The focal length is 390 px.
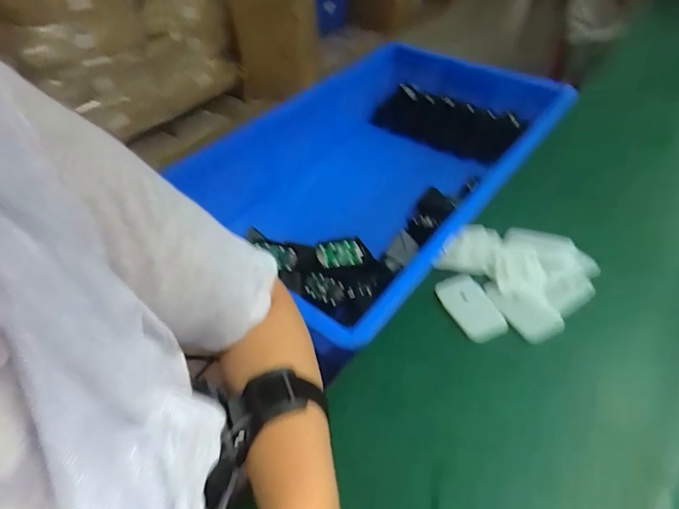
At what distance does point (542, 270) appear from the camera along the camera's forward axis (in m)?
0.401

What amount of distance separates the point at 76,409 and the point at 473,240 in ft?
1.281

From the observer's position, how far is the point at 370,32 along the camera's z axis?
1.701 meters

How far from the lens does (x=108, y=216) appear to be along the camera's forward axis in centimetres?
19.3

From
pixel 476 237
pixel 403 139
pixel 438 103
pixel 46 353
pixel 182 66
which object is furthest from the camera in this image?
pixel 182 66

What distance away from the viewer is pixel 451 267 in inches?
16.89

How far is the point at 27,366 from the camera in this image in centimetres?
14.1

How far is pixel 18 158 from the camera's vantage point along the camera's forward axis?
15.7cm

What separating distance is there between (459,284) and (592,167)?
2.315ft

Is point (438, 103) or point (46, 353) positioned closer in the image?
point (46, 353)

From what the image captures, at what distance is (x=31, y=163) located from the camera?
16.0 centimetres

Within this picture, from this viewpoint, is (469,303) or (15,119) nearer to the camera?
(15,119)

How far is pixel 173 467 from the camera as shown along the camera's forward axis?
0.585 feet

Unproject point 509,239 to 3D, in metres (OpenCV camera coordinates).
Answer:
(0.188, -0.017, 0.436)

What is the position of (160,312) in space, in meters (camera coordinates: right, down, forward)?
(-0.103, 0.033, 0.227)

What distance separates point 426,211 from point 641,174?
58.7 centimetres

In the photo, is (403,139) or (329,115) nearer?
(403,139)

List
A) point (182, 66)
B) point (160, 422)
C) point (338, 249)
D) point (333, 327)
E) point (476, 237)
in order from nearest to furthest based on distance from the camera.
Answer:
point (160, 422) < point (333, 327) < point (476, 237) < point (338, 249) < point (182, 66)

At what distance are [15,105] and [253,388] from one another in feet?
0.654

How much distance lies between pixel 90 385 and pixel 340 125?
0.959 meters

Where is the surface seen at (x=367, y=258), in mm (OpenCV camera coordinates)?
(40, 6, 570)

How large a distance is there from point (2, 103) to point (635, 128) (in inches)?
39.25

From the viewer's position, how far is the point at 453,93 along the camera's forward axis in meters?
0.742
